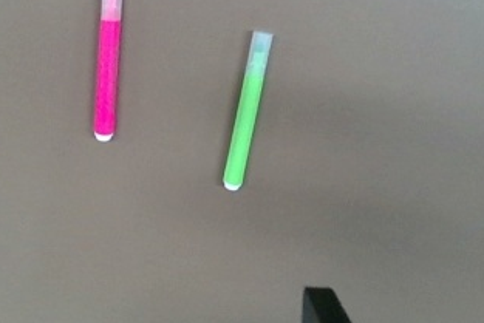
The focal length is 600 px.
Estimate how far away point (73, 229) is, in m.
0.50
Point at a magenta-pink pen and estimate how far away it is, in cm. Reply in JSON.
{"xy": [109, 56], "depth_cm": 46.4}
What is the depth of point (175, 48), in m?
0.47
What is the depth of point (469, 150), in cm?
50.1
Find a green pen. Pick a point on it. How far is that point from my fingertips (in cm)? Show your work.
Where the fingertips would meet: at (133, 302), depth ≈ 16.4 cm
Green pen: at (248, 112), depth ≈ 47.4 cm
Forward = object depth - fingertip depth = 47.4 - 16.4 = 31.0 cm
Right of the fingertips ≈ 7.1 cm
Down from the fingertips ≈ -3.8 cm
Total distance = √(forward² + right² + down²) = √(31.0² + 7.1² + (-3.8)²) = 32.0 cm
